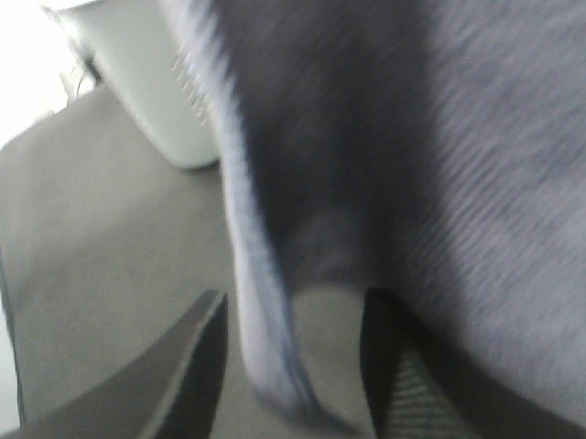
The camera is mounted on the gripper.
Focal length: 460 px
Depth reading at the point at (50,393)?

358 mm

Range to the point at (528,418)?

65 mm

How far does the point at (15,16) lie from the point of view of this shot?

3065 mm

The point at (6,348) is how far from the camera?

401 mm

Camera-to-point at (34,382) range?

371 mm

I'd like the distance from the camera to the point at (71,268).

445 mm

Please determine how far apart the point at (6,348) and the point at (123,112) are.

332 mm

